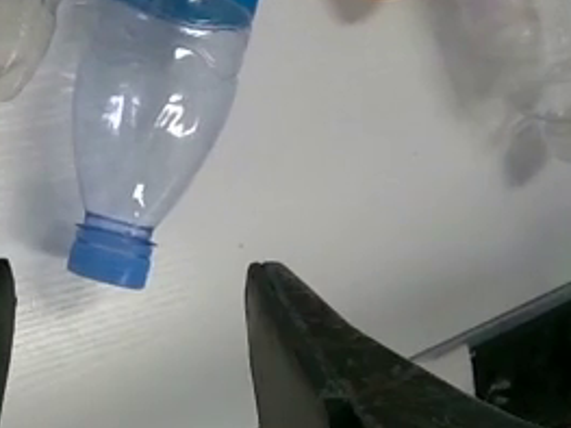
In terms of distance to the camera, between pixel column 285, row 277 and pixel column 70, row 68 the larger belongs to pixel column 70, row 68.
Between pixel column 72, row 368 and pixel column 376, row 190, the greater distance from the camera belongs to pixel column 376, row 190.
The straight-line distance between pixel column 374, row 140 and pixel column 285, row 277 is 32.6 centimetres.
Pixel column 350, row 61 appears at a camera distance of 44.0 centimetres.
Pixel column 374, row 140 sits 45.5 centimetres from the camera.
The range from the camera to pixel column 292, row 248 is 42.9 centimetres.
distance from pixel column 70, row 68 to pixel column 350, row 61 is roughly 15.6 centimetres
